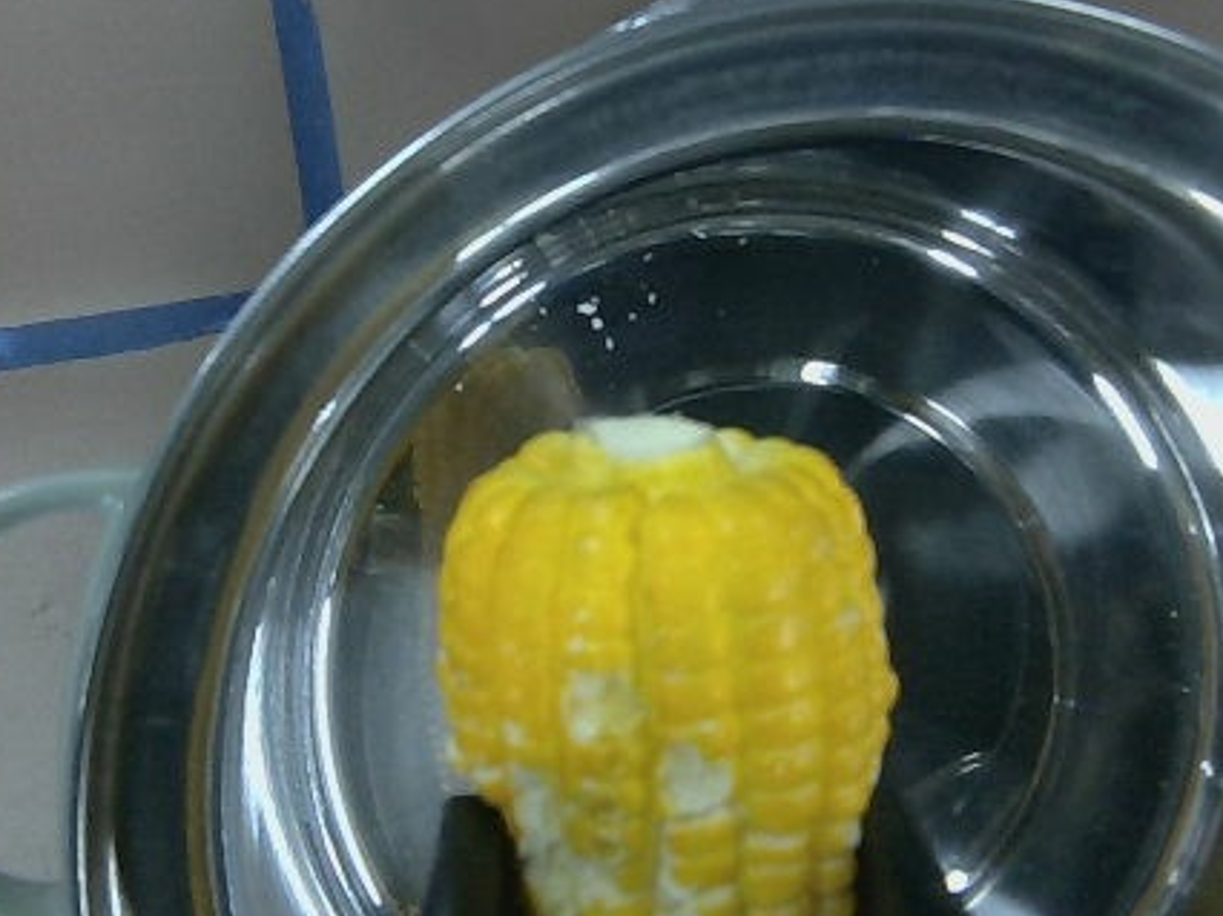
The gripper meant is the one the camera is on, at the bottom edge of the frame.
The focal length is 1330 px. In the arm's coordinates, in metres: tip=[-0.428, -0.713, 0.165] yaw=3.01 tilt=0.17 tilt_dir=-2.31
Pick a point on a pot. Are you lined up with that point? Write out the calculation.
Pot: pixel (185, 627)
Spot straight below the gripper: (670, 876)
Error right in the picture: about -0.064 m
Error up in the picture: about 0.027 m
Picture right, in the arm's axes = (cos(yaw), sin(yaw)) = (cos(3.01), sin(3.01)) = (-0.991, 0.131)
Picture up, in the arm's axes = (-sin(yaw), cos(yaw)) = (-0.131, -0.991)
Move = error right * picture right + error up * picture up = -0.064 * (-0.991, 0.131) + 0.027 * (-0.131, -0.991) = (0.060, -0.035) m
Goal = tip + move = (-0.428, -0.713) + (0.060, -0.035) = (-0.368, -0.748) m
Distance to move = sqrt(0.060^2 + (-0.035)^2) = 0.069 m
Lined up (within 0.02 m)? 0.069 >= 0.02, so no
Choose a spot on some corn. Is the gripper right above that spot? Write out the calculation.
Corn: pixel (661, 707)
Spot straight below the gripper: (670, 876)
Error right in the picture: about -0.003 m
Error up in the picture: about 0.024 m
Picture right, in the arm's axes = (cos(yaw), sin(yaw)) = (cos(3.01), sin(3.01)) = (-0.991, 0.131)
Picture up, in the arm's axes = (-sin(yaw), cos(yaw)) = (-0.131, -0.991)
Move = error right * picture right + error up * picture up = -0.003 * (-0.991, 0.131) + 0.024 * (-0.131, -0.991) = (0.000, -0.024) m
Goal = tip + move = (-0.428, -0.713) + (0.000, -0.024) = (-0.428, -0.737) m
Distance to move = sqrt(0.000^2 + (-0.024)^2) = 0.024 m
Lined up (within 0.02 m)? 0.024 >= 0.02, so no
